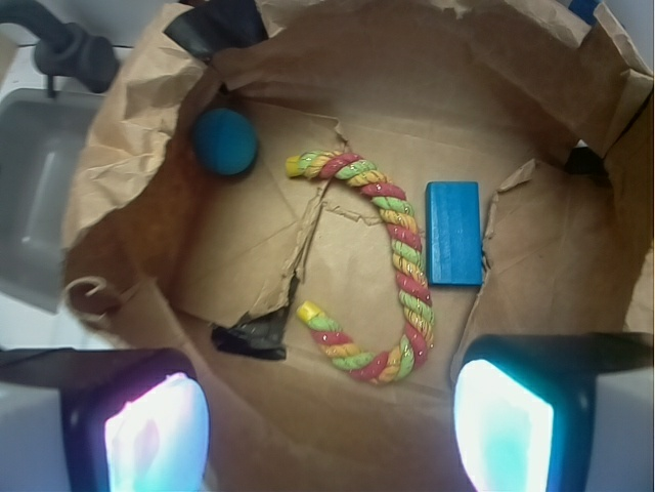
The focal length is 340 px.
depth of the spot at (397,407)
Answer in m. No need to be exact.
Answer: roughly 0.19 meters
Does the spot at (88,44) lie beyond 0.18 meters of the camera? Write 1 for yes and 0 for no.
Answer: 1
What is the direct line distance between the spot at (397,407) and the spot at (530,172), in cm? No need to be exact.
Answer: roughly 16 centimeters
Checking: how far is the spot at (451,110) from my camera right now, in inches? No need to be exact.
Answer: roughly 8 inches
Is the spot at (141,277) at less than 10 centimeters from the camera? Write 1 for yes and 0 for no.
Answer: 0
